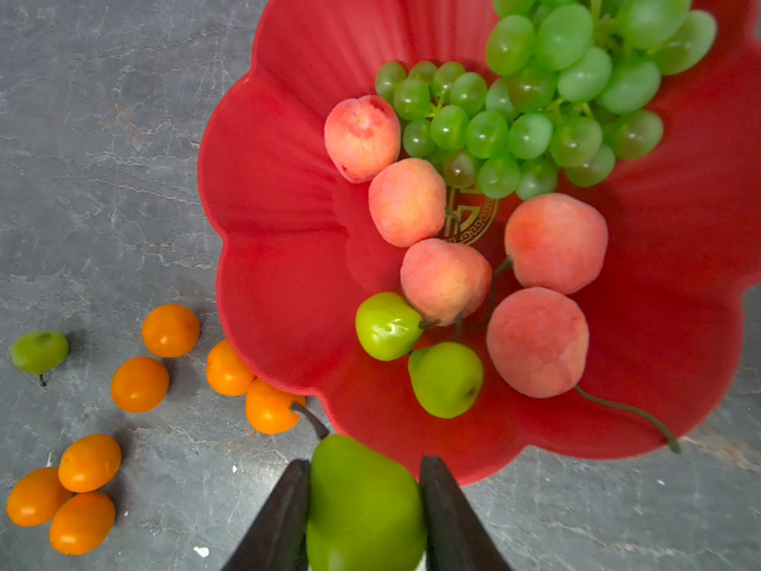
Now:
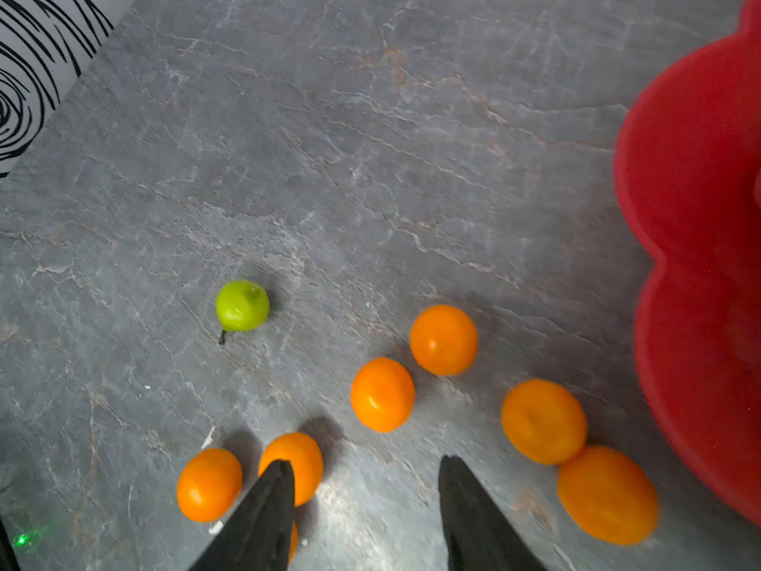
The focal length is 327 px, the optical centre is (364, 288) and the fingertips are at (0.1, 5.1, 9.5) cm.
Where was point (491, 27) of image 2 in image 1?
[184, 74]
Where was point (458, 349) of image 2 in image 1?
[181, 334]
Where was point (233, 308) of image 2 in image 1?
[21, 356]
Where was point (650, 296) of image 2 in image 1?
[221, 264]
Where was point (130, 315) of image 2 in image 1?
out of view
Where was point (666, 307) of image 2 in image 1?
[233, 265]
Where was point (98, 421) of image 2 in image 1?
out of view
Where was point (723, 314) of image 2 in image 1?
[339, 250]
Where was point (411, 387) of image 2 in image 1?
[163, 372]
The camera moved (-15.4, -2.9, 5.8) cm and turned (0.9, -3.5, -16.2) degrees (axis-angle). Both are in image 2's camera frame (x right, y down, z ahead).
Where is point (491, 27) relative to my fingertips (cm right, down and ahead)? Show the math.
Same point in image 1: (184, 74)
Lens distortion: small
Without the rotation = (184, 74) rotated by (-0.9, 3.5, 16.2) degrees = (274, 49)
Shift in x = 274 - 491 = -217 px
Pixels from centre = 274 - 364 = -90 px
Depth = (focal length * move right - pixels from centre * move ahead) / shift = (327 * (-15.4) - (-90) * 5.8) / (-217) = (-5035.8 - (-522)) / (-217) = -4513.8 / (-217) = 20.8 cm
Right of the camera: about 8.1 cm
Down from the camera: about -15.5 cm
Offset = (right, down, depth) - fingertips = (8.1, -15.5, 20.8) - (0.1, 5.1, 9.5) = (8.0, -20.6, 11.3) cm
Between the fingers? no
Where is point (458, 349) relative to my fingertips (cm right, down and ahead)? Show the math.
Same point in image 1: (181, 334)
Lens distortion: small
Without the rotation = (181, 334) rotated by (-0.9, 3.5, 16.2) degrees = (200, 289)
Shift in x = 200 - 458 = -258 px
Pixels from centre = 200 - 364 = -164 px
Depth = (focal length * move right - pixels from centre * move ahead) / shift = (327 * (-15.4) - (-164) * 5.8) / (-258) = (-5035.8 - (-951.2)) / (-258) = -4084.6 / (-258) = 15.8 cm
Right of the camera: about 4.5 cm
Down from the camera: about 2.8 cm
Offset = (right, down, depth) - fingertips = (4.5, 2.8, 15.8) - (0.1, 5.1, 9.5) = (4.4, -2.3, 6.3) cm
Between the fingers? no
